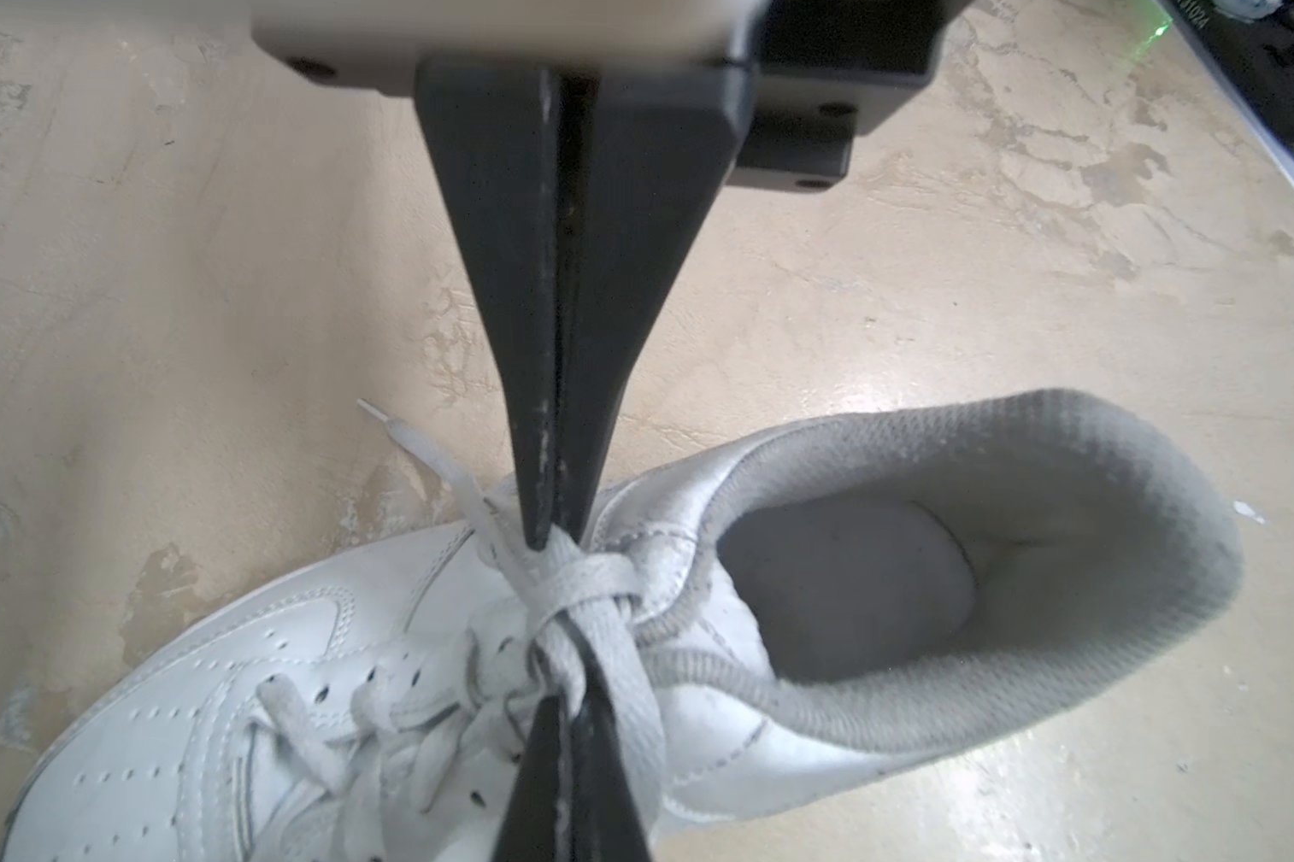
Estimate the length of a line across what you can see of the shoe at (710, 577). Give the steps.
Actual size ≈ 26.3 cm
Edge pixels: (27, 785), (1165, 439)
Apparent size = √((1165 - 27)² + (785 - 439)²) = 1189 px
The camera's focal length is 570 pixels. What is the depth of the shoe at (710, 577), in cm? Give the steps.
Depth = focal length × actual size / apparent size = 570 × 26.3 / 1189 = 12.6 cm
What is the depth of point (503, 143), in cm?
7.8
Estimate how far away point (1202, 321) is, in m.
0.248
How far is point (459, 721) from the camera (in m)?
0.113
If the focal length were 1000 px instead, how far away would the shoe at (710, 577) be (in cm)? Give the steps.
Depth = focal length × actual size / apparent size = 1000 × 26.3 / 1189 = 22.1 cm
